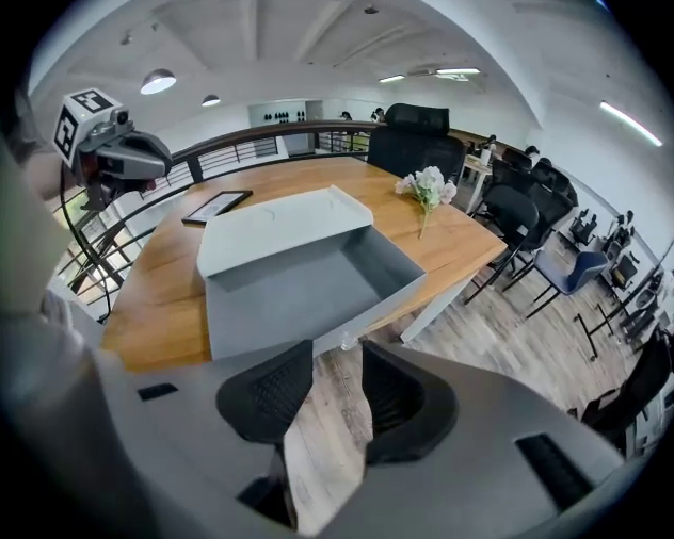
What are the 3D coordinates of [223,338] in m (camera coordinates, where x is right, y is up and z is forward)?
(-0.127, -0.078, 0.152)

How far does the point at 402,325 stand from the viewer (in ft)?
3.290

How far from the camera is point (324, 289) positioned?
226mm

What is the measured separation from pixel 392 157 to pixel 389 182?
0.287 meters

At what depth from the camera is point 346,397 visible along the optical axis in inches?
27.71

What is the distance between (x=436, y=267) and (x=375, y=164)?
786mm

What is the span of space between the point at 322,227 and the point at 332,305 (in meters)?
0.106

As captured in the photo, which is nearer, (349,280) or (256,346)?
(256,346)

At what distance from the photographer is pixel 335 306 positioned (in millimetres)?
210

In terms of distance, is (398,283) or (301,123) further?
(301,123)

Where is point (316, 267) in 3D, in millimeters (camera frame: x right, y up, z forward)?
(-32, 2, 249)

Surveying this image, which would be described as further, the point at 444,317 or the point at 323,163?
the point at 444,317

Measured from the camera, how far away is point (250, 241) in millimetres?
196

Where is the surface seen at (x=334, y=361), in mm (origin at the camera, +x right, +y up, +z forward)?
(-16, -515, 833)

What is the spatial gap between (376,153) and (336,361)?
118.4cm

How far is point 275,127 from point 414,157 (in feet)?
2.670

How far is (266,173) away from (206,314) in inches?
28.96

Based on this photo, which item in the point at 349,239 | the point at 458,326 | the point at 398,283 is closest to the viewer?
the point at 398,283

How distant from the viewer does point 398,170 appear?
0.713 m

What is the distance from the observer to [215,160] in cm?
405.4

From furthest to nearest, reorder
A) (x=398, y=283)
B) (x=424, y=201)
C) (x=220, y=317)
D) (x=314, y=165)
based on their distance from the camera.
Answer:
(x=314, y=165), (x=424, y=201), (x=398, y=283), (x=220, y=317)

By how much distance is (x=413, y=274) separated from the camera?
0.644 ft

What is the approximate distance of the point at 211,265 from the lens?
0.542 ft
